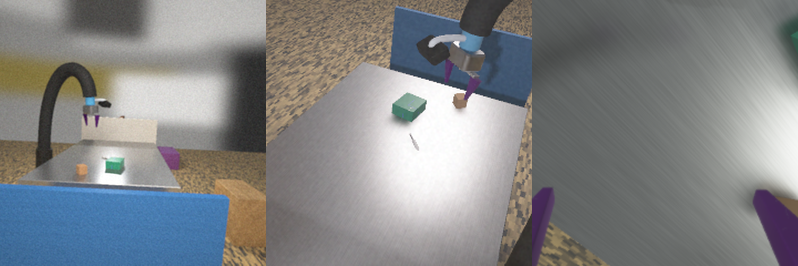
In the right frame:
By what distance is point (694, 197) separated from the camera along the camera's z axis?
0.35 metres

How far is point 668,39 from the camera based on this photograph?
269 mm

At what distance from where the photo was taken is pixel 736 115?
30.7 cm

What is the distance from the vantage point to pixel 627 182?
0.33 m

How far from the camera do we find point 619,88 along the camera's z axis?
284 mm

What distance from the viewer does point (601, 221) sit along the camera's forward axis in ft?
1.15

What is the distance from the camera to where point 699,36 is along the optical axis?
0.27 m

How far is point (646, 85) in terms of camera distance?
0.936ft

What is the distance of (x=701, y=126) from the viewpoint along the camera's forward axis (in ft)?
1.01
